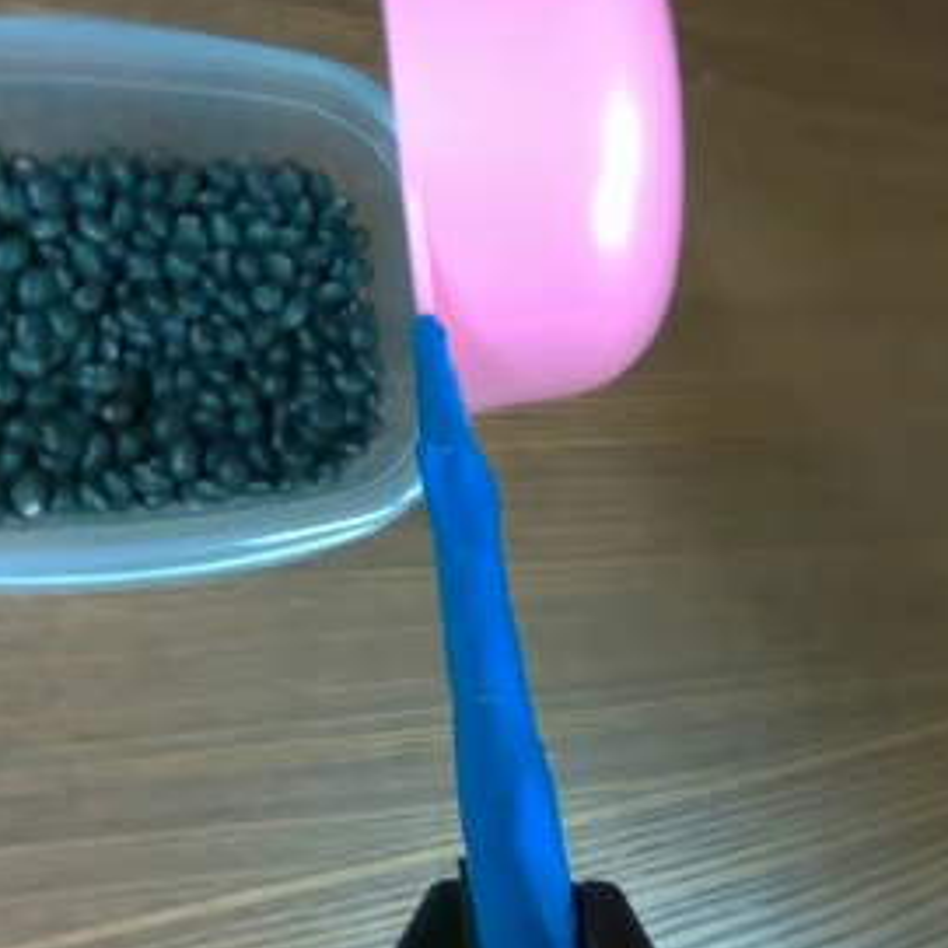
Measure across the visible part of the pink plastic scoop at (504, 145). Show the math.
Real span ≈ 3.1 cm
Edges: (402, 155), (681, 129)
Span in pixels = √((681 − 402)² + (155 − 129)²) = 280 px
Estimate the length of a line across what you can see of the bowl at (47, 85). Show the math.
Real span ≈ 12.1 cm
Edges: (55, 19), (55, 585)
Span in pixels = 585 − 19 = 566 px
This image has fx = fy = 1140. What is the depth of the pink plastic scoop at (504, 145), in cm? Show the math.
Distance from the camera = focal length × real span ÷ span in pixels = 1140 × 3.1 ÷ 280 = 12.6 cm
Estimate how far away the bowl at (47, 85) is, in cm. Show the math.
Distance from the camera = focal length × real span ÷ span in pixels = 1140 × 12.1 ÷ 566 = 24.4 cm
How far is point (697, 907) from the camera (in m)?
0.403
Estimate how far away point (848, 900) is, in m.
0.437
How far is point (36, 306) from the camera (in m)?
0.278
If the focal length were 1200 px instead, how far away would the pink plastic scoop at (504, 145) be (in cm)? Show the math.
Distance from the camera = focal length × real span ÷ span in pixels = 1200 × 3.1 ÷ 280 = 13.3 cm
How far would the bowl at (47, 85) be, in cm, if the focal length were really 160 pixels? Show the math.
Distance from the camera = focal length × real span ÷ span in pixels = 160 × 12.1 ÷ 566 = 3.4 cm
